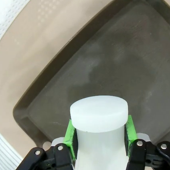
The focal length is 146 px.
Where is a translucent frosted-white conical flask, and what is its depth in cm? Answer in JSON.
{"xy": [98, 109], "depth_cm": 12.3}
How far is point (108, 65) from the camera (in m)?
0.266
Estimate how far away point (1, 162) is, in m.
0.532
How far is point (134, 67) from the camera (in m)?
0.263
